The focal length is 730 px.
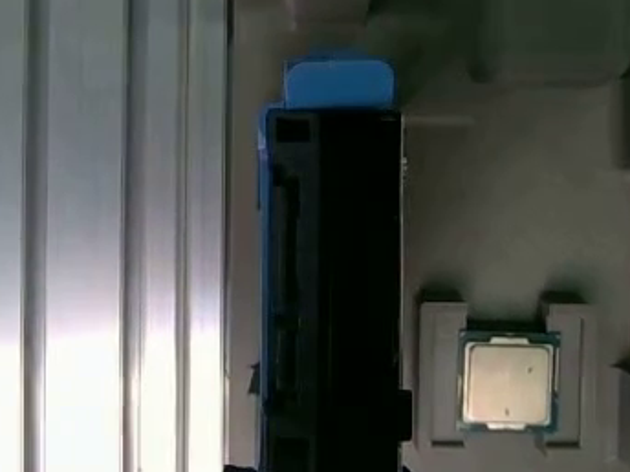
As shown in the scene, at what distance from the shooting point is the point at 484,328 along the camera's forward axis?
0.919ft

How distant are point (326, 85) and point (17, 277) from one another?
20.5 centimetres

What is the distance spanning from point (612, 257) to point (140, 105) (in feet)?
0.63

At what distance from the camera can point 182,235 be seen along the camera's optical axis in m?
0.28

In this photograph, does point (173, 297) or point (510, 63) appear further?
point (173, 297)

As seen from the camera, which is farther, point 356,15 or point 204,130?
point 204,130

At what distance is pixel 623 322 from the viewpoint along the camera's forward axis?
11.17 inches

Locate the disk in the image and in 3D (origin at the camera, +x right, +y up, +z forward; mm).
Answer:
(330,313), at (2, -12, 118)

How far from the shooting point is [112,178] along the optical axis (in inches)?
11.12

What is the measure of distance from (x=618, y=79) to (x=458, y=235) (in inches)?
3.34

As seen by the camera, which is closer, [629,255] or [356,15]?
[356,15]

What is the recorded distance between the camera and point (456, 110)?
27.8 centimetres

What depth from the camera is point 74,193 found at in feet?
0.93

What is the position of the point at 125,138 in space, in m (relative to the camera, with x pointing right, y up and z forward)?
(-0.075, 0.039, 0.282)

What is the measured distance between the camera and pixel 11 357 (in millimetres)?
285

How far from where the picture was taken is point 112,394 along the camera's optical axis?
28.8 centimetres

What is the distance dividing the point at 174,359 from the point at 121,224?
0.189 ft

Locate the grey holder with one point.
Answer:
(519,112)

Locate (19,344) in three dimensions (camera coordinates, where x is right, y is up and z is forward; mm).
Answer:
(-118, -43, 285)
